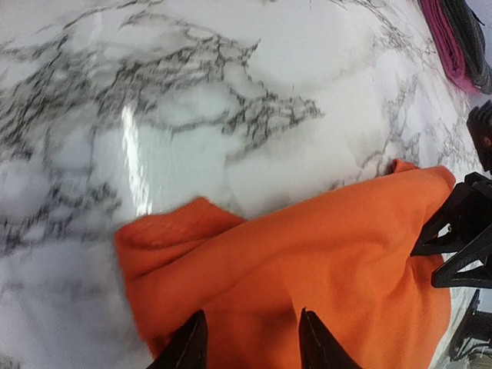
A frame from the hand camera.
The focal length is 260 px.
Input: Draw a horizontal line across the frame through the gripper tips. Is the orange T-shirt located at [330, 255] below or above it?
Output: Above.
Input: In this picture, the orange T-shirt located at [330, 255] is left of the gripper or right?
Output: Right.
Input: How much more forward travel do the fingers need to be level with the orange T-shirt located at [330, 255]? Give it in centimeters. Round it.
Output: Roughly 3 centimeters.
